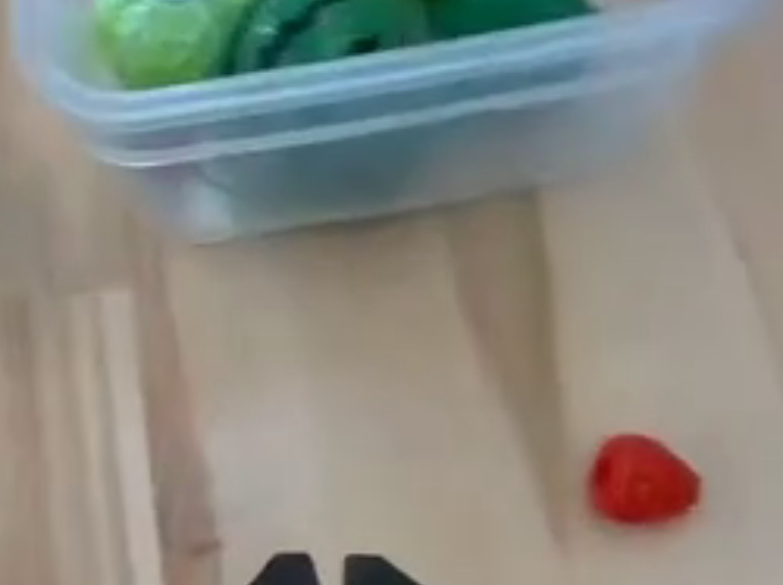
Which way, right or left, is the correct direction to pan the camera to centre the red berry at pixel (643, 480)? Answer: Right.
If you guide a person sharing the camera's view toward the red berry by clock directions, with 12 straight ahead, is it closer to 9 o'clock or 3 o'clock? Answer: 3 o'clock.
